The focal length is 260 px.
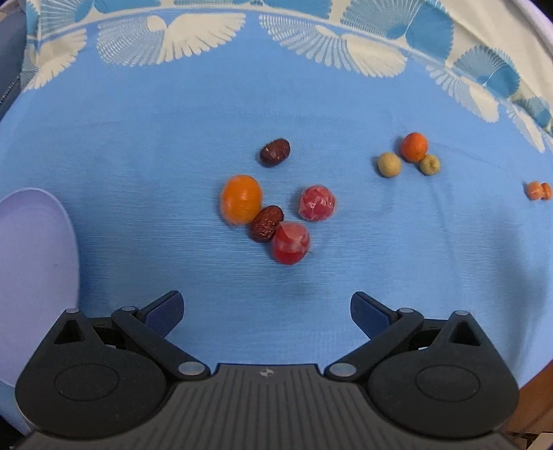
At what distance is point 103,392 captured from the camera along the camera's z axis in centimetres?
4.3

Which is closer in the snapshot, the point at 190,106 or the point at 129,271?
the point at 129,271

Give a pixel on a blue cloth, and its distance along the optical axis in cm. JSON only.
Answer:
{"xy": [138, 138], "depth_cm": 23.9}

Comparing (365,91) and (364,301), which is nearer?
(364,301)

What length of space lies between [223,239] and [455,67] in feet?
2.125

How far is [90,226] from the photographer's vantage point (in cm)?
20.1

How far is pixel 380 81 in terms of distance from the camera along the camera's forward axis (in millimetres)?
315

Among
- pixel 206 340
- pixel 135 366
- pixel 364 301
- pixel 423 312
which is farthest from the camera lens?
pixel 423 312

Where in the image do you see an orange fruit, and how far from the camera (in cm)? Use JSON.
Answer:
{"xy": [414, 146], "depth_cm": 25.1}

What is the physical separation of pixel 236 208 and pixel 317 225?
2.92 inches

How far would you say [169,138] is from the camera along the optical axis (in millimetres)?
242

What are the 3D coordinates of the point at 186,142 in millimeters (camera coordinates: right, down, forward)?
(-84, -90, 242)

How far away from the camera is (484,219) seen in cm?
25.6

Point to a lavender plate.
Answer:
(35, 260)

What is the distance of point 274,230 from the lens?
0.682 feet

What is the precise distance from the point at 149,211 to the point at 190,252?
55mm

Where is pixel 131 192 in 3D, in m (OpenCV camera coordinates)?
(-0.131, -0.036, 0.217)

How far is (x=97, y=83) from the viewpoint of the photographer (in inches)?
10.41

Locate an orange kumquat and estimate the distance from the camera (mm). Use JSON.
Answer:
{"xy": [241, 198], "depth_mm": 201}

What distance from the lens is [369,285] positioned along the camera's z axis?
211 millimetres

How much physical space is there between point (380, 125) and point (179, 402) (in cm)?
33.1
